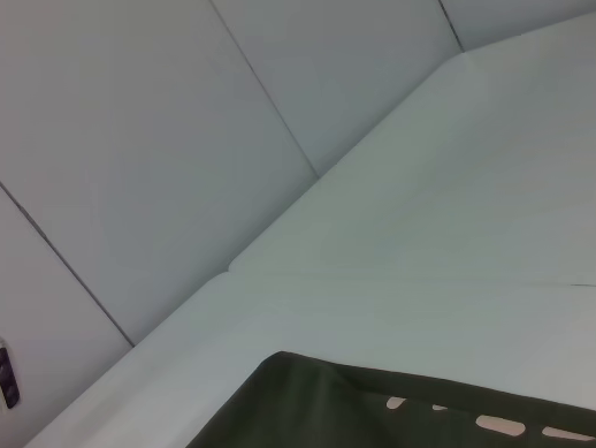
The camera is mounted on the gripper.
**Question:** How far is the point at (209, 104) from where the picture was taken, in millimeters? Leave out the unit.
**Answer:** 1008

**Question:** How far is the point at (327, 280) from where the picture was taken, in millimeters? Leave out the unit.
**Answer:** 767

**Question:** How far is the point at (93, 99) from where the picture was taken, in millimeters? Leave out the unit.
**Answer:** 918

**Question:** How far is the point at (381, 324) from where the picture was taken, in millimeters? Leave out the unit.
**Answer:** 622

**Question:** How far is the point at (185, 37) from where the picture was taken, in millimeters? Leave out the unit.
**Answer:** 985

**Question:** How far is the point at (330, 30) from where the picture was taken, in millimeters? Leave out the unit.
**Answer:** 1114

